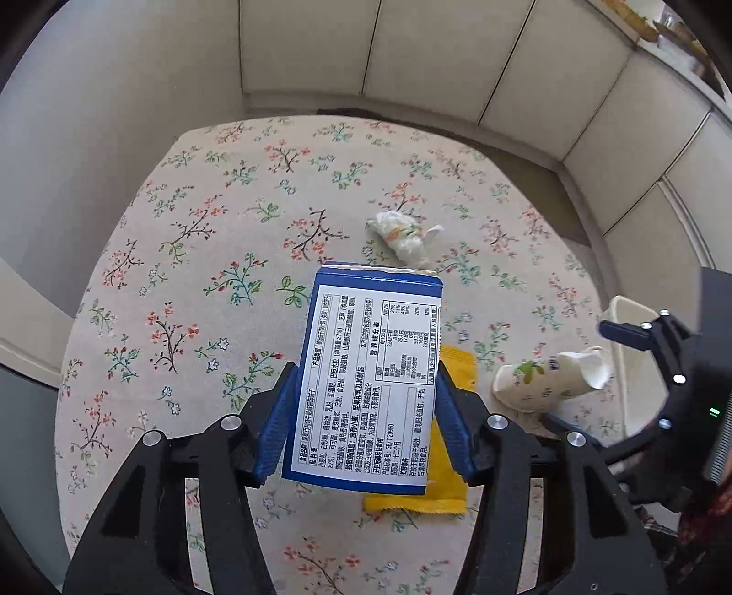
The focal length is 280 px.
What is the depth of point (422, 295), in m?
0.119
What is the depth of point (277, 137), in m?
0.287
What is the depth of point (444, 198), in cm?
28.8
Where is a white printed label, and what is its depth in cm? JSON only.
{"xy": [366, 380], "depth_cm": 10.4}
